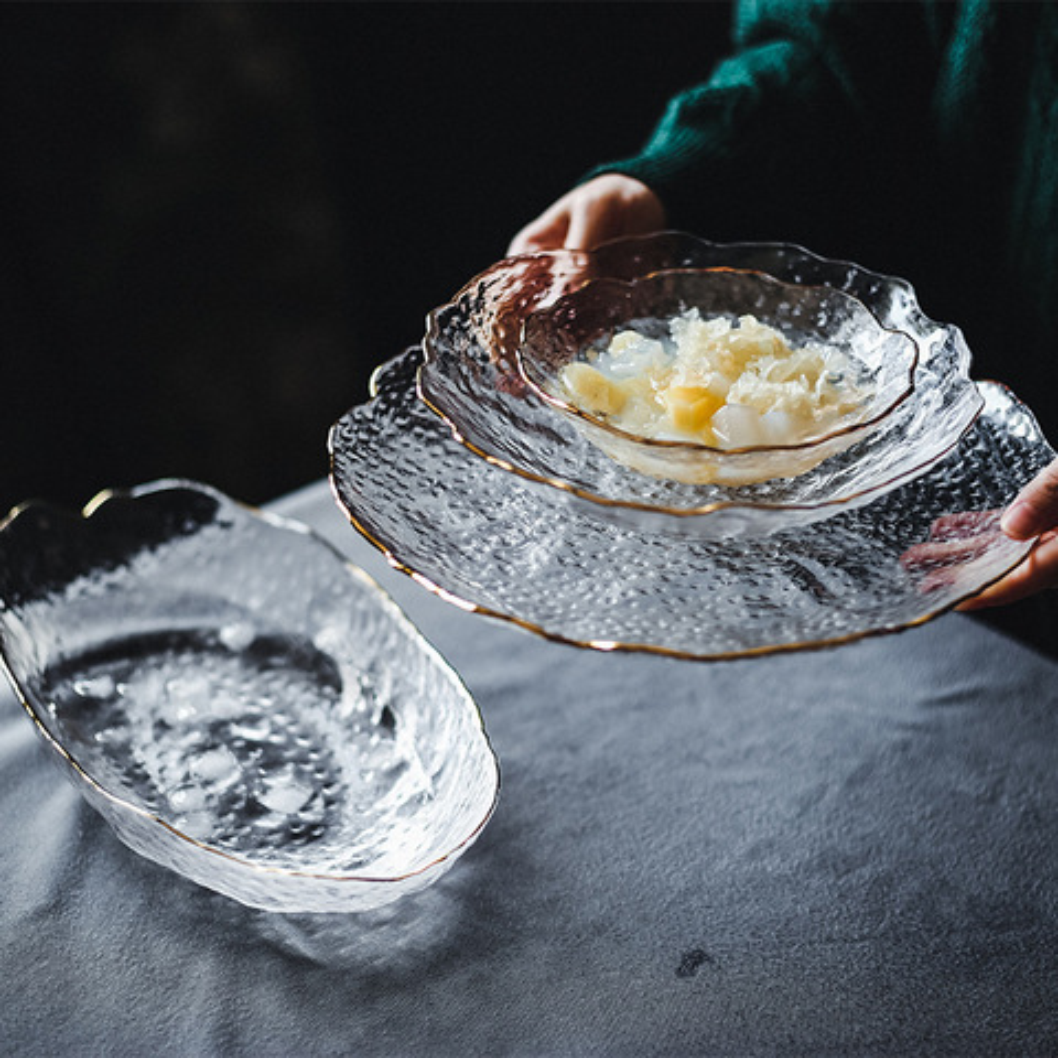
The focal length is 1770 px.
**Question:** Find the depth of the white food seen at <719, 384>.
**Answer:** About 26.5 inches.

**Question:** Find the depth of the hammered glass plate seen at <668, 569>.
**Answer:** About 26.0 inches.

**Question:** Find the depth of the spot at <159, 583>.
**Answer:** About 31.6 inches.

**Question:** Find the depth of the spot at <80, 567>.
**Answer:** About 31.1 inches.

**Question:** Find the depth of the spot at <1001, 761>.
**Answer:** About 29.0 inches.

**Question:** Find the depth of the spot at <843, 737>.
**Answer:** About 29.7 inches.

